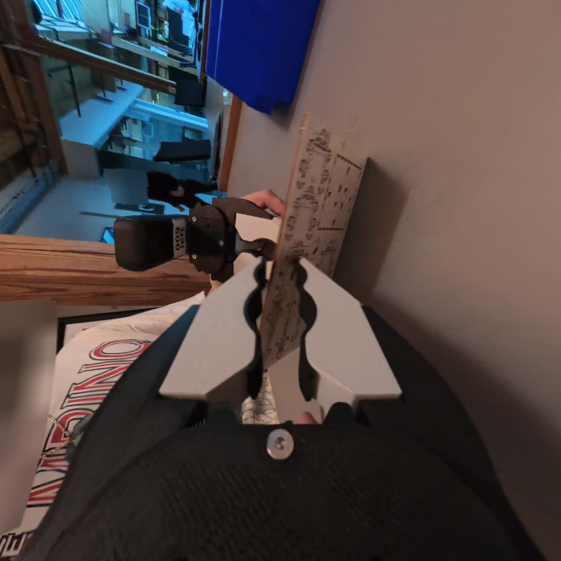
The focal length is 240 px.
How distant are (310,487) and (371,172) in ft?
0.631

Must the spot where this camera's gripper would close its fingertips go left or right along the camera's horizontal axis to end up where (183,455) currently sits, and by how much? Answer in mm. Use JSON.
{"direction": "left", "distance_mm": 20}

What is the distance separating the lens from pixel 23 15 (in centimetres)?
303.8

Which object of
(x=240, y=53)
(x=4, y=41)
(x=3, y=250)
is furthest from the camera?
(x=4, y=41)

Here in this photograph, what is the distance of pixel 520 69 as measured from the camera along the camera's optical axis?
0.102 metres

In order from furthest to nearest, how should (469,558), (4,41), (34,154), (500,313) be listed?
1. (34,154)
2. (4,41)
3. (500,313)
4. (469,558)

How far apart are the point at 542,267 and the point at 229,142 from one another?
725 mm

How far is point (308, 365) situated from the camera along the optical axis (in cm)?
7.1

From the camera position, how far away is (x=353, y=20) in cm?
20.7

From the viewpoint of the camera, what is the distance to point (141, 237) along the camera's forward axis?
0.190 meters

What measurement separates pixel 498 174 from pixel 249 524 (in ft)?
0.503

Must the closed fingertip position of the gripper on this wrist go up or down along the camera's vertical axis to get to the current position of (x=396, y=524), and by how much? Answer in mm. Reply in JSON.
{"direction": "down", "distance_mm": 56}

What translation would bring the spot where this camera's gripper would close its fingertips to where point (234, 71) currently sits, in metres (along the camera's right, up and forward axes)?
(-0.053, 0.227, 0.119)

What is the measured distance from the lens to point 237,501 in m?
0.042

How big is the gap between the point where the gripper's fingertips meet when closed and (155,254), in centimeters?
12.5

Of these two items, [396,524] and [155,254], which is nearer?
[396,524]

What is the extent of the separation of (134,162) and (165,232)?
5956 millimetres

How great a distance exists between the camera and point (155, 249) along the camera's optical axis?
0.208 metres

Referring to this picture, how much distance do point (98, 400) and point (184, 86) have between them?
352.9 cm

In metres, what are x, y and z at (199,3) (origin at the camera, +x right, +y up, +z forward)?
(-0.778, 2.664, 2.267)

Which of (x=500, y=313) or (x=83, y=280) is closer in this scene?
(x=500, y=313)

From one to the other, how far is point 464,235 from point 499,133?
47 mm

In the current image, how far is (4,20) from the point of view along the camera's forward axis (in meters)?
2.940

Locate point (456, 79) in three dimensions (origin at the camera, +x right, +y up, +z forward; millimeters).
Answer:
(94, 108, 126)

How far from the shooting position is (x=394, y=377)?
6.8 centimetres

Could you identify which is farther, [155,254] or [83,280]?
[83,280]

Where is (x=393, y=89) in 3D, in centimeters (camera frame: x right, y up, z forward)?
(7.9, 13.3, 16.4)
